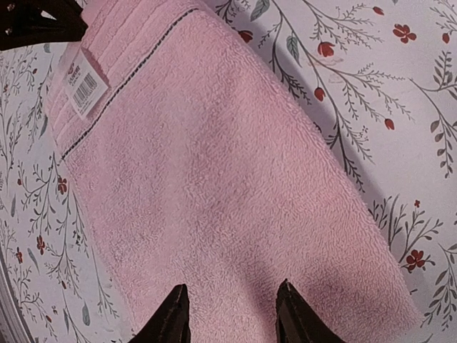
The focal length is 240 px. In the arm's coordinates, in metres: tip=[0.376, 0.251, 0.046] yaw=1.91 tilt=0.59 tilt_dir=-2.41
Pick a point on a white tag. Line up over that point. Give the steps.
White tag: pixel (84, 86)
Spot straight below the gripper: (244, 276)
Offset right in the picture ≈ -0.108 m
Offset up in the picture ≈ 0.118 m
Picture right, in the arm's axes = (cos(yaw), sin(yaw)) = (cos(1.91), sin(1.91)) = (-0.333, 0.943)
Picture up, in the arm's axes = (-sin(yaw), cos(yaw)) = (-0.943, -0.333)
Move = offset right * picture right + offset up * picture up = -0.108 * (-0.333, 0.943) + 0.118 * (-0.943, -0.333) = (-0.075, -0.141) m
Goal = tip + move = (0.376, 0.251) + (-0.075, -0.141) = (0.301, 0.110) m
Distance to move = sqrt((-0.075)^2 + (-0.141)^2) = 0.160 m
Lined up before the move (within 0.02 m)? 0.160 >= 0.02, so no
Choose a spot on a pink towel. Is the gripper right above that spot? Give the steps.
Pink towel: pixel (213, 189)
Spot straight below the gripper: (244, 276)
Offset right in the picture ≈ -0.015 m
Offset up in the picture ≈ 0.045 m
Picture right, in the arm's axes = (cos(yaw), sin(yaw)) = (cos(1.91), sin(1.91)) = (-0.333, 0.943)
Picture up, in the arm's axes = (-sin(yaw), cos(yaw)) = (-0.943, -0.333)
Move = offset right * picture right + offset up * picture up = -0.015 * (-0.333, 0.943) + 0.045 * (-0.943, -0.333) = (-0.037, -0.029) m
Goal = tip + move = (0.376, 0.251) + (-0.037, -0.029) = (0.339, 0.222) m
Distance to move = sqrt((-0.037)^2 + (-0.029)^2) = 0.047 m
Lined up (within 0.02 m)? 0.047 >= 0.02, so no
